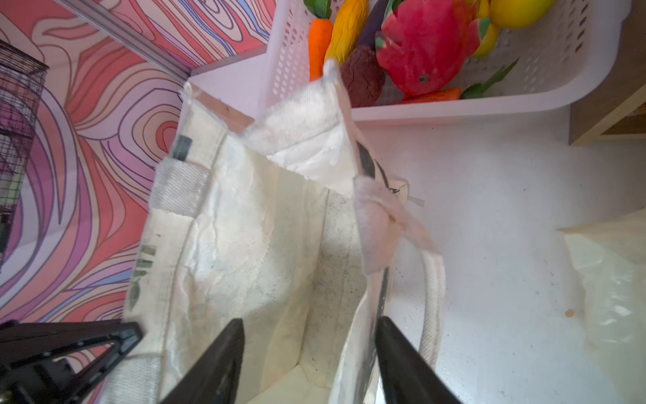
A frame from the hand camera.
Prompt: quick one: does the toy fruits seen at (426, 45) have to move left or right to line up with the gripper?
Response: left

Prompt: Straight-line distance from the fingertips of the gripper to the white basket seen at (472, 106): greater than 40 cm? (Y/N)
Response: N

Prompt: As the frame is displayed, does the toy fruits seen at (426, 45) sit down or up from the white basket seen at (472, 106)?
Response: up

Prompt: Assess: does a 30 cm forward motion of the gripper leave the fingertips short of the toy fruits seen at (426, 45)? (Y/N)
Response: N

